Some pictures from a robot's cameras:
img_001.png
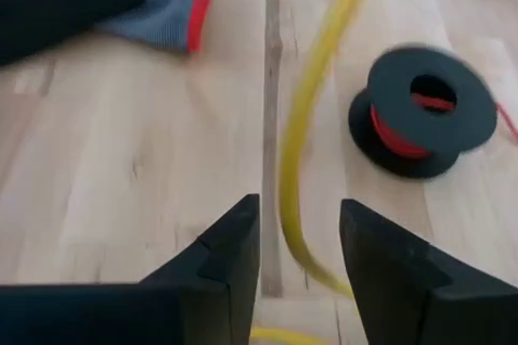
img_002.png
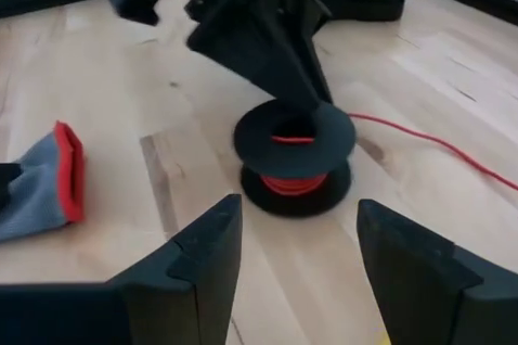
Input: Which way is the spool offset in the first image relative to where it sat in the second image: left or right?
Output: right
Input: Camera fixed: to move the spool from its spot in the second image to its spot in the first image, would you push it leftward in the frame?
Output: no
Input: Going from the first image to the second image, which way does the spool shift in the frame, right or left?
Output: left
